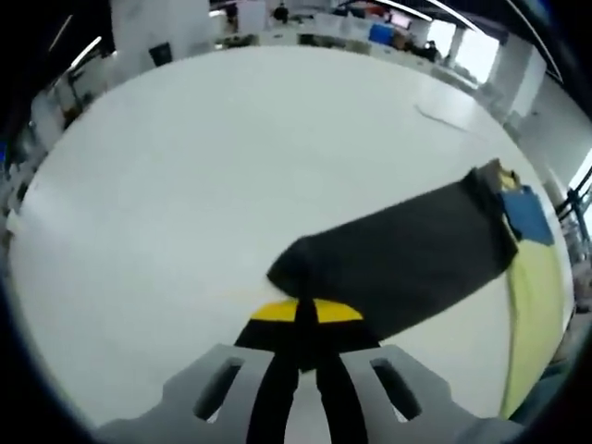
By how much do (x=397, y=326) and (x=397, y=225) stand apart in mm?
86

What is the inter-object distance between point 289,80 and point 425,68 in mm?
2317

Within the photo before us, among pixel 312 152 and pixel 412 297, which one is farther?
pixel 312 152

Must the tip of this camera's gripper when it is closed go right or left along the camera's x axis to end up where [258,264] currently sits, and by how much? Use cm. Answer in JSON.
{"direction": "left", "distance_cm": 2.9}

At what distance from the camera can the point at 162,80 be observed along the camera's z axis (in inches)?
15.88

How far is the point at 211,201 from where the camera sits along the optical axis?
15.8cm

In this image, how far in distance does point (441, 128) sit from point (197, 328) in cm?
46.6

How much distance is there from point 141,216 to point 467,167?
43.9cm

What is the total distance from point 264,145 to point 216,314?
0.559 ft

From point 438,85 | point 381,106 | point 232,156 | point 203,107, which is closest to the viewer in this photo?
point 232,156

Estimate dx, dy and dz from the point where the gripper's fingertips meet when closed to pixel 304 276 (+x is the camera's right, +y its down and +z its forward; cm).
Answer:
(0.3, -1.1, 0.3)

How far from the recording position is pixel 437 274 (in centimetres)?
13.4

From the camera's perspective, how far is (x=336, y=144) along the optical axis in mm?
210

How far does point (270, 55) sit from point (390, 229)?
0.66 metres

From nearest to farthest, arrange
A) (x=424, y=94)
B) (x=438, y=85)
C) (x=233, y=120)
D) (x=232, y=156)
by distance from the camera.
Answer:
(x=232, y=156) → (x=233, y=120) → (x=424, y=94) → (x=438, y=85)

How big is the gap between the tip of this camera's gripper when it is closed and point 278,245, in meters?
0.04

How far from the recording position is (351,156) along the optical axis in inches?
7.93

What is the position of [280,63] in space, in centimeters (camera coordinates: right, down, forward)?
(-6.3, -41.4, 41.0)

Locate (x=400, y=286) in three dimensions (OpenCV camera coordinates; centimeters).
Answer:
(7.2, 5.2, 12.8)

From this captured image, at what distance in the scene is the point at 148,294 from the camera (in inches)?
4.24

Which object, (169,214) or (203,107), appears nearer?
(169,214)

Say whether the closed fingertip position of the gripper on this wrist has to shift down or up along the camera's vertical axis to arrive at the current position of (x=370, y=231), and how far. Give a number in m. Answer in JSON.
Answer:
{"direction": "up", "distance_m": 0.038}

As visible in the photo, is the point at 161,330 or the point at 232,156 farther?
the point at 232,156

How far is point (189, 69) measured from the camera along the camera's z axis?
0.43 meters

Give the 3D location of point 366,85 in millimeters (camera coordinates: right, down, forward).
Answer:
(140, -292, 351)

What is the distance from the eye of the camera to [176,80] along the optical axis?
1.207ft

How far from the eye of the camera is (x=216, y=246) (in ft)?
0.45
